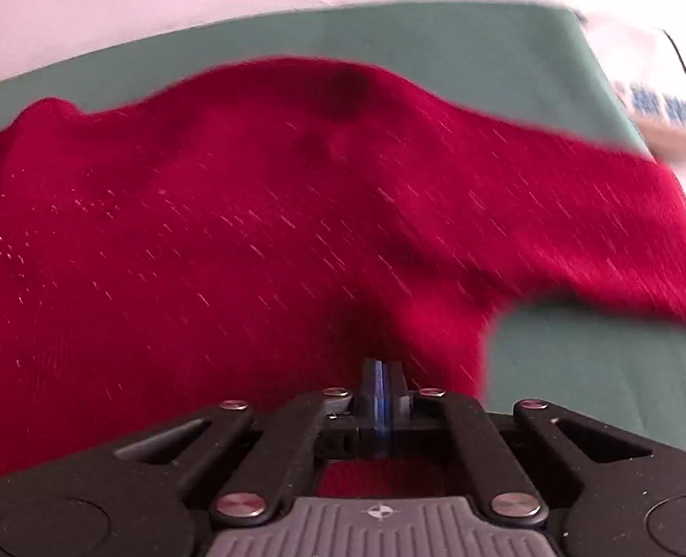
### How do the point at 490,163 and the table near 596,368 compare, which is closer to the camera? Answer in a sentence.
I'd say the table near 596,368.

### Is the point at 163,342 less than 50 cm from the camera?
yes

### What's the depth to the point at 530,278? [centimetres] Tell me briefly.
Looks like 19.0 cm.

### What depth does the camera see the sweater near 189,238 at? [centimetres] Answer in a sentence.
It's about 21.9 cm away.

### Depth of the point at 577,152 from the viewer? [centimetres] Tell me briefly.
Somewhere near 23.2 cm.

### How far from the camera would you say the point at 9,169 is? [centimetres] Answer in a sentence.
It's roughly 25.6 cm from the lens.

